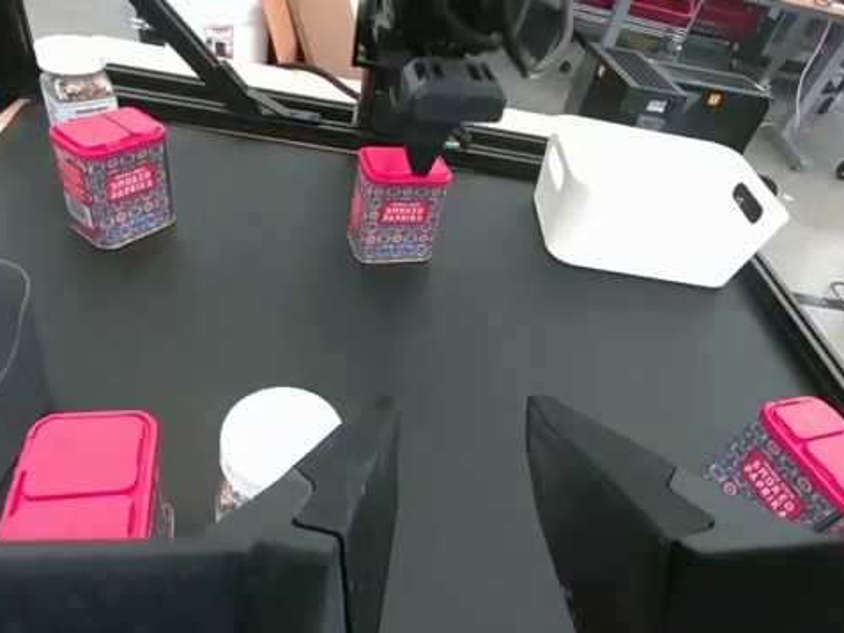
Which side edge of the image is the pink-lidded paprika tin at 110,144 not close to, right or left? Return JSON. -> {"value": "right"}
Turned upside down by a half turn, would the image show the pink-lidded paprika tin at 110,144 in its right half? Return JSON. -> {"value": "yes"}
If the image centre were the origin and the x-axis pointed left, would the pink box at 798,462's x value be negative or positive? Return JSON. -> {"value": "negative"}
